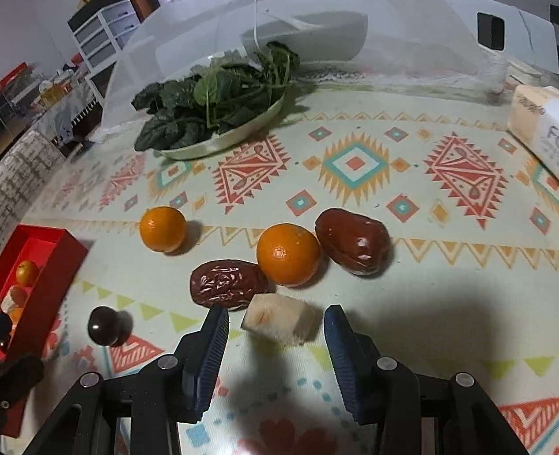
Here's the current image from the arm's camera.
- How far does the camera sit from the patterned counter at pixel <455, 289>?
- 12.3 centimeters from the camera.
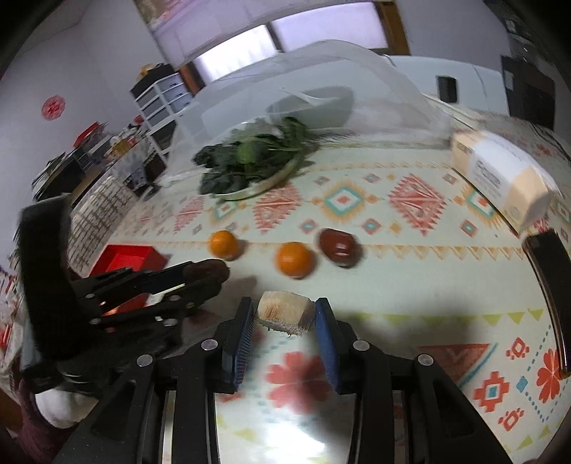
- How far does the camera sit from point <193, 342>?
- 20.0 centimeters from the camera.
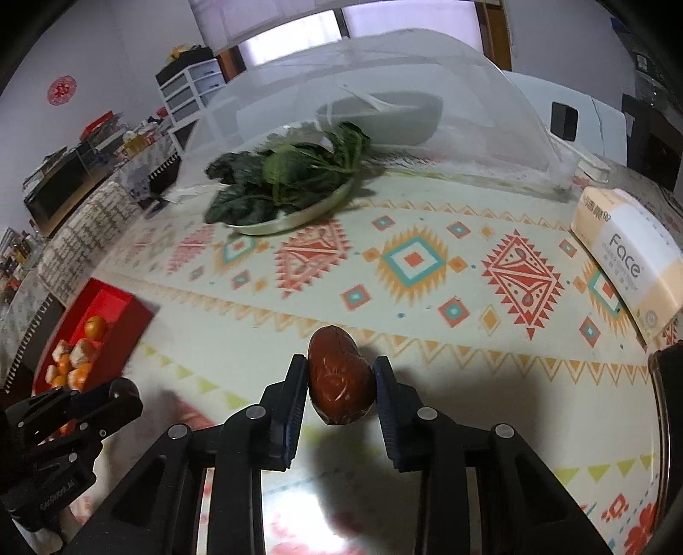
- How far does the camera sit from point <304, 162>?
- 22.9 centimeters from the camera.
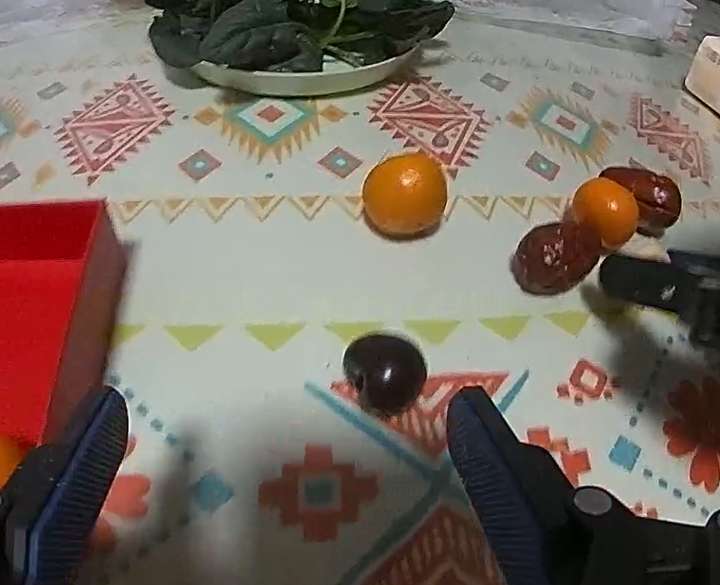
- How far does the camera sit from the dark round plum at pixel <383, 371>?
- 16.8 centimeters from the camera.
